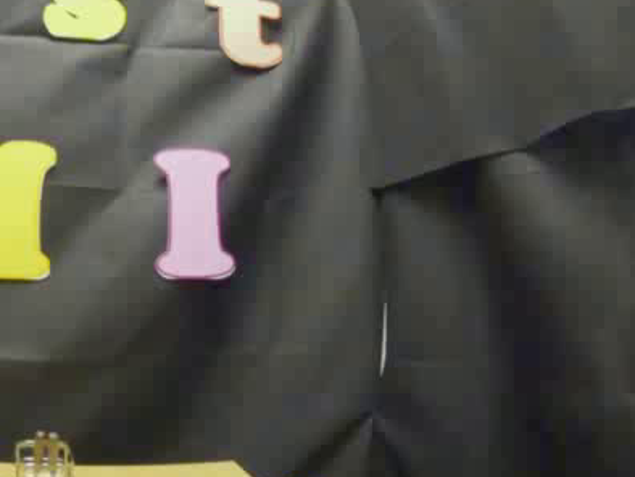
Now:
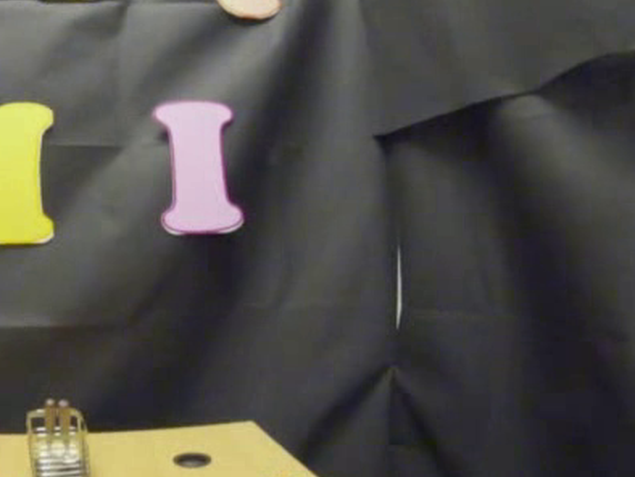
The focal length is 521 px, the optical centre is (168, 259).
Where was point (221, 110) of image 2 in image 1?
[219, 158]
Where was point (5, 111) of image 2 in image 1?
[10, 148]
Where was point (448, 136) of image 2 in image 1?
[440, 190]
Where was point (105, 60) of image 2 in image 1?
[110, 103]
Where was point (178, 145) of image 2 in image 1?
[175, 192]
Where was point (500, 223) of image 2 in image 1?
[485, 275]
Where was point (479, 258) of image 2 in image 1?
[463, 309]
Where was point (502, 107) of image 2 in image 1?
[493, 163]
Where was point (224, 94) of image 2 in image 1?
[224, 142]
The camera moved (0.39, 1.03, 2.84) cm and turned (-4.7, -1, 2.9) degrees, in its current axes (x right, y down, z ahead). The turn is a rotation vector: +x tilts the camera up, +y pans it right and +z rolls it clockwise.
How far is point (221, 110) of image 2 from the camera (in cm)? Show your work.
Match in image 1: (219, 158)
Lens distortion: too large to triangulate
Depth: about 105.4 cm
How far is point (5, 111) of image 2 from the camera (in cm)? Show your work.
Match in image 1: (10, 148)
Lens distortion: too large to triangulate
Depth: about 97.5 cm
